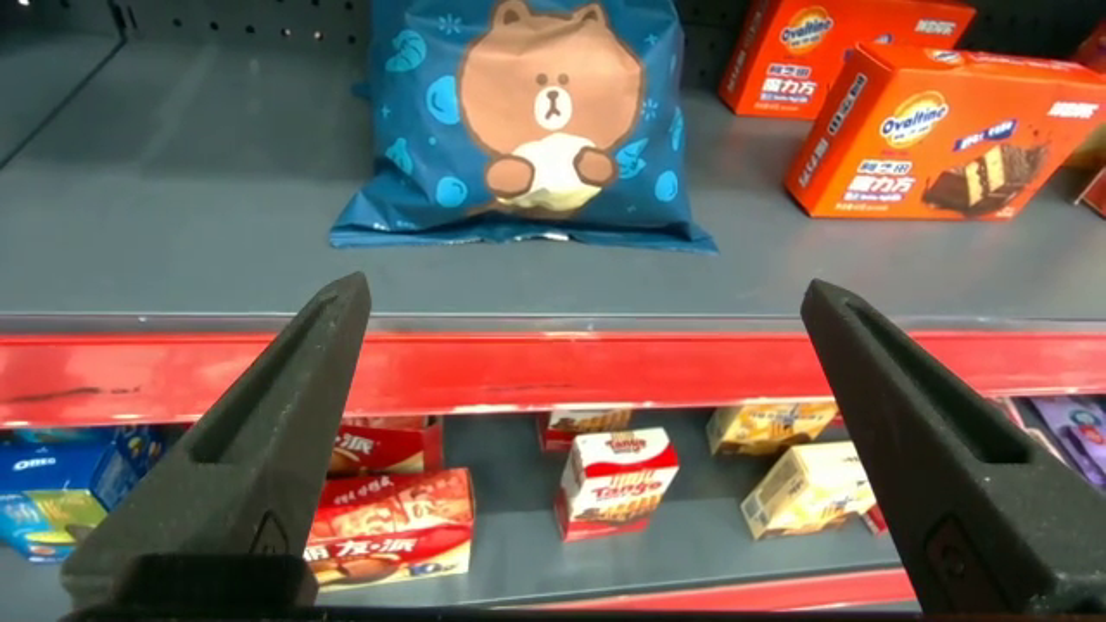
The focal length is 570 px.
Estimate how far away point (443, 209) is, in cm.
29.4
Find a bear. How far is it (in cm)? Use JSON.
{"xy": [527, 121], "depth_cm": 28.3}
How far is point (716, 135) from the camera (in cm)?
46.7
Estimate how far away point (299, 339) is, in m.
0.10
